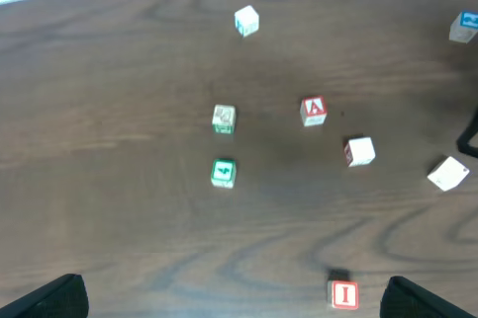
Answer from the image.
Query: If every pixel's x is replaced by the image width minus x, which side of the red-marked cube located at 341,289 does the block located at 449,173 land on, left or right?
[A] left [B] right
Result: A
Query: If a tape measure were stretched from the block located at 449,173 to the red-marked cube located at 341,289, which way would it unroll in the image, left or right?
[A] right [B] left
Result: B
